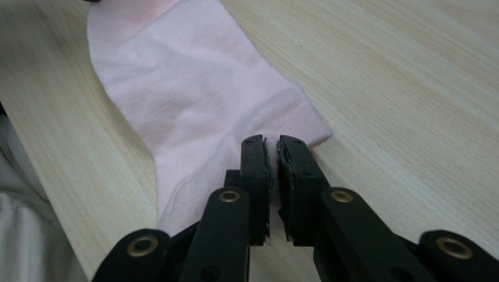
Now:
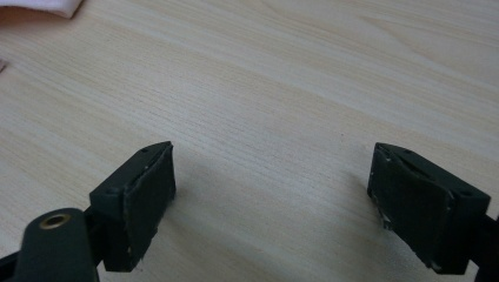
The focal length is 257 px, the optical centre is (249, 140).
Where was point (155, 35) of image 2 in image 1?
[474, 113]
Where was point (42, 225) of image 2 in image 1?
on the gripper
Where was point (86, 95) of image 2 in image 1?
[397, 173]
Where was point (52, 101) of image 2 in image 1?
[361, 168]
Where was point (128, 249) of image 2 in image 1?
on the gripper
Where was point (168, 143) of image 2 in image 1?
on the gripper
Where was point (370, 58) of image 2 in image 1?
out of view
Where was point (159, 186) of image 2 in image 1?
on the gripper
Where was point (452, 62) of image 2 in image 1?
out of view
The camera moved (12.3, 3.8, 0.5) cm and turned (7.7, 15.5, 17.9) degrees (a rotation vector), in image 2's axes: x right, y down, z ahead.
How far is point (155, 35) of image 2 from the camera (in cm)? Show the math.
Same point in image 1: (474, 113)
Lens distortion: small
Without the rotation = (474, 113) rotated by (-7.7, -15.5, -17.9) degrees = (361, 103)
Shift in x = 361 - 155 = 206 px
Pixels from centre = 361 - 249 = 112 px
Depth = (focal length * move right - pixels from centre * move ahead) / shift = (257 * 12.3 - 112 * 0.5) / 206 = (3161.1 - 56) / 206 = 3105.1 / 206 = 15.1 cm
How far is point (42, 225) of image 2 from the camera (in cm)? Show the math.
Same point in image 1: it moves with the camera, so can't triangulate
Depth: about 5.6 cm
